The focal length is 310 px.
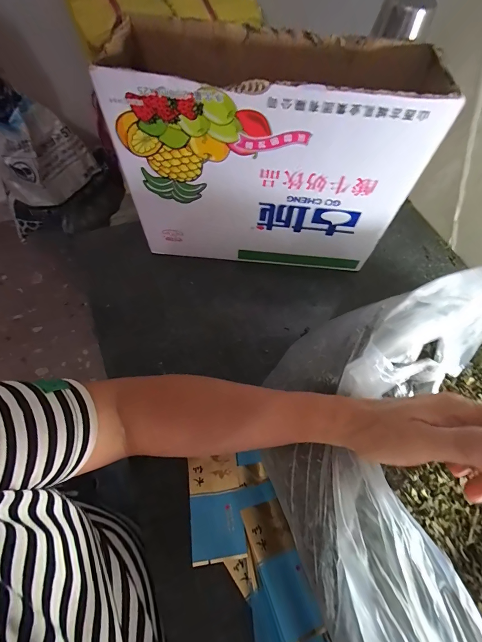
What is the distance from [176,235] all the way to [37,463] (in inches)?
13.38

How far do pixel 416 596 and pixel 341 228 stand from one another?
1.278 ft

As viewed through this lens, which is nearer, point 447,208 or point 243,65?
point 243,65

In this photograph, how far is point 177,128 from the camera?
324 millimetres

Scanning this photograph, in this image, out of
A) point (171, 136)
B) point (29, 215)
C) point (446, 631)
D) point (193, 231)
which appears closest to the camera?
point (446, 631)

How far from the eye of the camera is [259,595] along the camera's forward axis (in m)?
0.30

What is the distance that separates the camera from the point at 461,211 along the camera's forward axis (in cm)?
50.4

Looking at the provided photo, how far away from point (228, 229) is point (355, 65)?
0.24m

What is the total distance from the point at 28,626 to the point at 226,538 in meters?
0.17

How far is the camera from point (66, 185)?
1.21 metres

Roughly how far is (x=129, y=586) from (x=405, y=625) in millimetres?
245

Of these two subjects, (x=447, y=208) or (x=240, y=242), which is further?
(x=447, y=208)

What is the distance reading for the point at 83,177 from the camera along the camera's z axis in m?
1.27

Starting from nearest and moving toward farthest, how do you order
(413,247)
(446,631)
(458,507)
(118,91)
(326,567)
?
(446,631) < (326,567) < (458,507) < (118,91) < (413,247)

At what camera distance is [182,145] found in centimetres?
34.1

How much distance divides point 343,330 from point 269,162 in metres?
0.21

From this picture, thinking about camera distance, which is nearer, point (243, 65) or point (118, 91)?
point (118, 91)

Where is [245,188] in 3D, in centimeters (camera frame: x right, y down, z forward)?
(0.7, -16.4, 38.7)

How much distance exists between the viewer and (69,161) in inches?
46.88

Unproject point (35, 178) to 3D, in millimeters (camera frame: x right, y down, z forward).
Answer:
(-739, -512, 1133)

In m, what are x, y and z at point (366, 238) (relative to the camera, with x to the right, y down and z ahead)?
(0.182, -0.118, 0.444)

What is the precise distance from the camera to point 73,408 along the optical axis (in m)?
0.27

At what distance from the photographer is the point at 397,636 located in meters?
0.19
